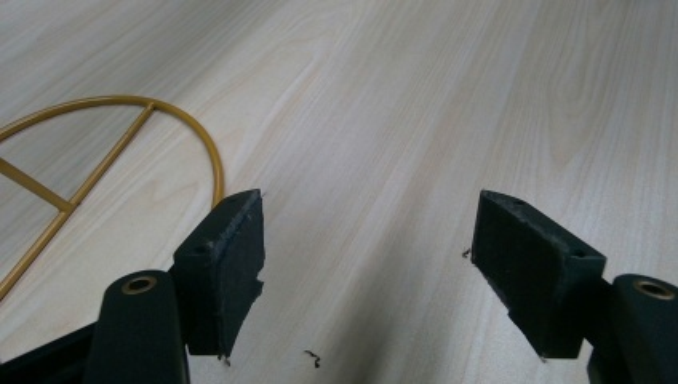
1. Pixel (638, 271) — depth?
15.8cm
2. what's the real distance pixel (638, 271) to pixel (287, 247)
16.3cm
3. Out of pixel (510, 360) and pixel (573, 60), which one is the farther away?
Pixel (573, 60)
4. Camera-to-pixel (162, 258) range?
16.5cm
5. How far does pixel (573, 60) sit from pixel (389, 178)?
15.7cm
